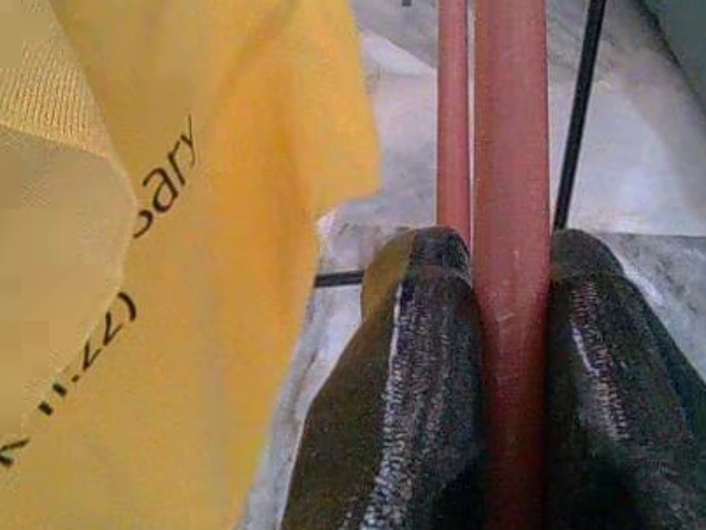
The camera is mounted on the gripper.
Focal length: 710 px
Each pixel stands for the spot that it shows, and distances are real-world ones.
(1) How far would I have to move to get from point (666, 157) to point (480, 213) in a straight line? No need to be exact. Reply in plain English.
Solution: Straight-line distance, point (666, 157) to point (480, 213): 1.12 m.
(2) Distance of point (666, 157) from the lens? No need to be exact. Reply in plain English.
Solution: The camera is separated from point (666, 157) by 1.08 m.
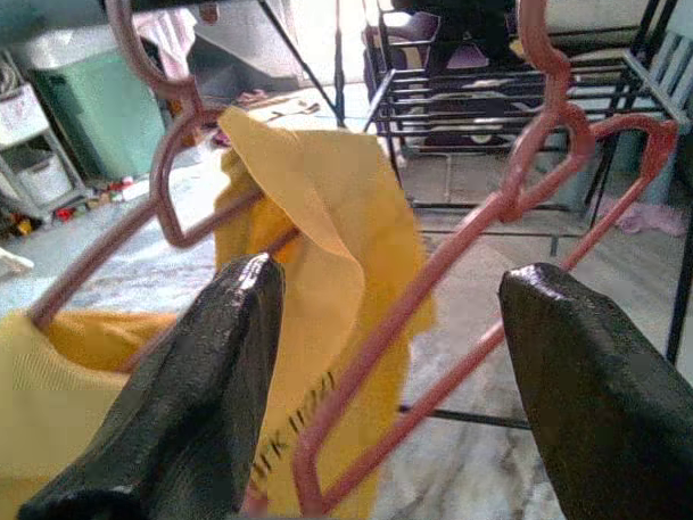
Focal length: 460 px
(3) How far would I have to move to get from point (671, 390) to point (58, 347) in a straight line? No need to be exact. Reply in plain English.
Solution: Straight-line distance, point (671, 390) to point (58, 347): 0.23 m.
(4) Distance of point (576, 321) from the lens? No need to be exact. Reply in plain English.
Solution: The camera is separated from point (576, 321) by 0.07 m.
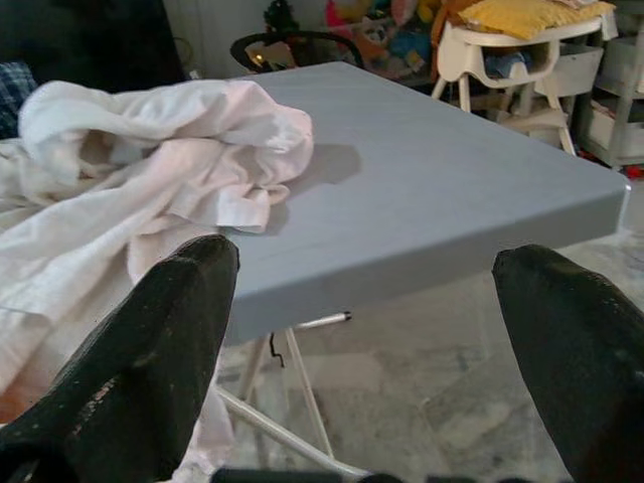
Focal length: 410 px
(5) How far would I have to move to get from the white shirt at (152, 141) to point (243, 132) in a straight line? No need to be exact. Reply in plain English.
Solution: Straight-line distance, the white shirt at (152, 141) to point (243, 132): 0.08 m.
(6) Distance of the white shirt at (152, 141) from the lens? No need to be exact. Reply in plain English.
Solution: The camera is separated from the white shirt at (152, 141) by 0.33 m.
